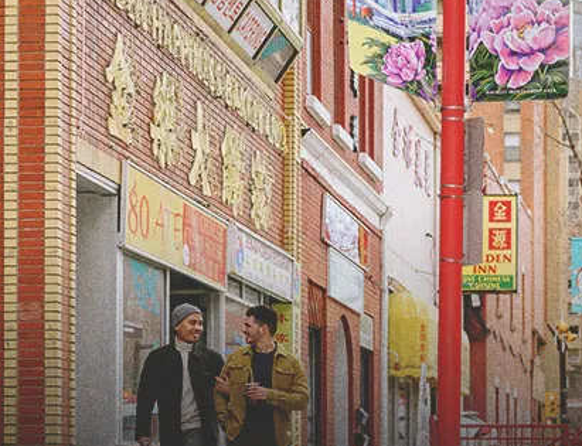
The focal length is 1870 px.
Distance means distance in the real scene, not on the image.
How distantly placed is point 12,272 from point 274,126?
9.54 metres

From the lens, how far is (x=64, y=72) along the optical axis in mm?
14548

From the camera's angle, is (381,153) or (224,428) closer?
(224,428)

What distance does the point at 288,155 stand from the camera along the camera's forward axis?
2427 centimetres

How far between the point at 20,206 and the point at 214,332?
649 centimetres

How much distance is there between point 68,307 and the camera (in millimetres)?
14503

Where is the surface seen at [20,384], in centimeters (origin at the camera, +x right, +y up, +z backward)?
(-205, -122, -1422)

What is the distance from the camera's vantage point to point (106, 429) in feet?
53.2

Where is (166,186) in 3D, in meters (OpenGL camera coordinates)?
(-1.18, 0.35, -17.73)

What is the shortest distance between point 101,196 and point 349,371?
14.3 metres

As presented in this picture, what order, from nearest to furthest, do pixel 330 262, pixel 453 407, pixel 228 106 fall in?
1. pixel 453 407
2. pixel 228 106
3. pixel 330 262

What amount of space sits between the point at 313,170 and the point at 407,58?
1269 cm

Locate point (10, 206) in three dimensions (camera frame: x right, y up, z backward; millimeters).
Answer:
(-2145, 130, -14349)

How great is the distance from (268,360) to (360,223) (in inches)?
724

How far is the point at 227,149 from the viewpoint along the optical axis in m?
20.6

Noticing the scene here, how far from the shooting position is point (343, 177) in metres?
29.1

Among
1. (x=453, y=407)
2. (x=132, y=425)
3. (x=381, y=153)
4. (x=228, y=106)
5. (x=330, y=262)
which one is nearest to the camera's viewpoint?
(x=453, y=407)

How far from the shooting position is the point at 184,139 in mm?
18735

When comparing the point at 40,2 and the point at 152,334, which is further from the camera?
the point at 152,334

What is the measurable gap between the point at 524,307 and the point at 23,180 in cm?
5457

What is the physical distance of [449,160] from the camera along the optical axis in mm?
11721

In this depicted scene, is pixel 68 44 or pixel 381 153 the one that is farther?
pixel 381 153

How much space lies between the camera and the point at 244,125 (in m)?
21.7
